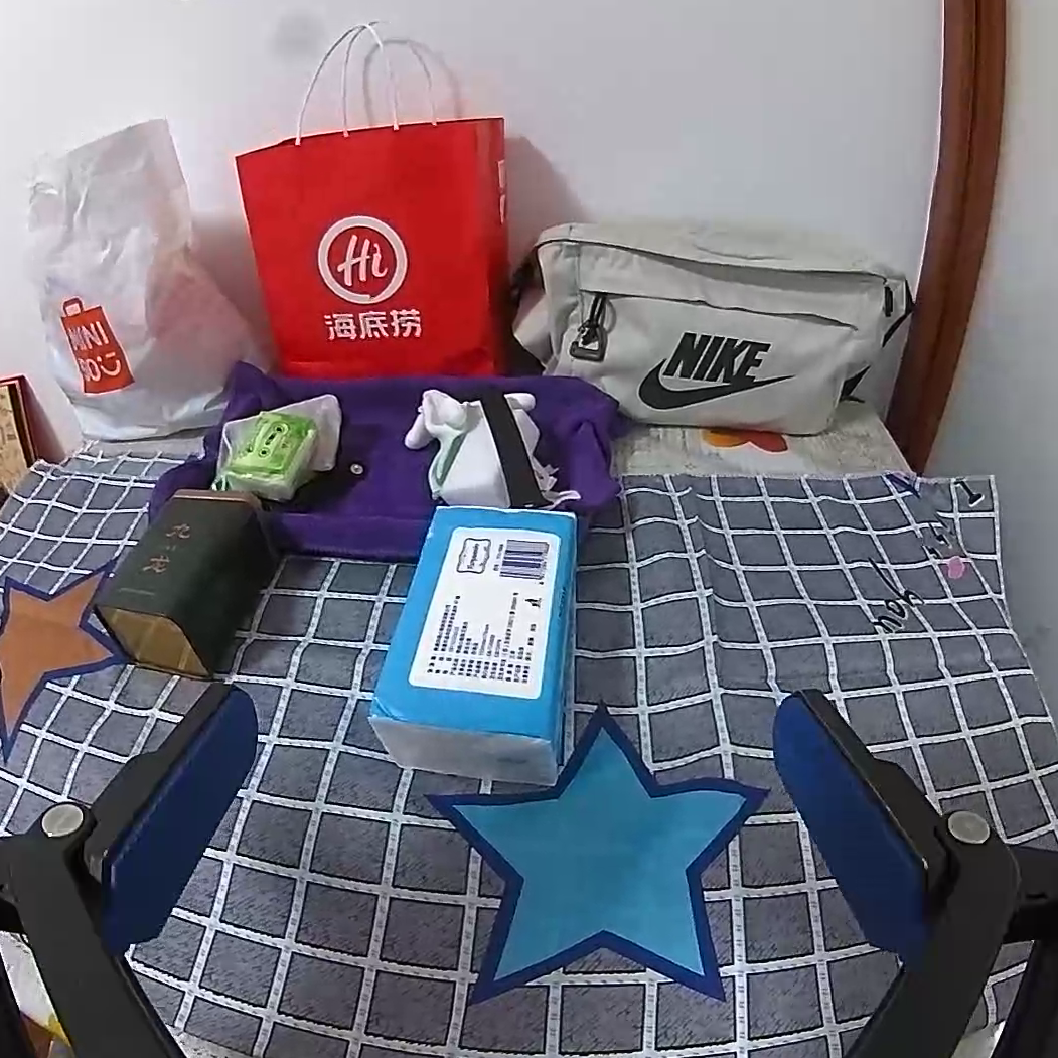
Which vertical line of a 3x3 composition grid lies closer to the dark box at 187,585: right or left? left
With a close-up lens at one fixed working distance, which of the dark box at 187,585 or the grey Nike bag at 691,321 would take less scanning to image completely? the dark box
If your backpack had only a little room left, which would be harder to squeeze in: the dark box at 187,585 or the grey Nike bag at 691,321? the grey Nike bag
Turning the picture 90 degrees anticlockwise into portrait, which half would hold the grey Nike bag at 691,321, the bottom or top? top
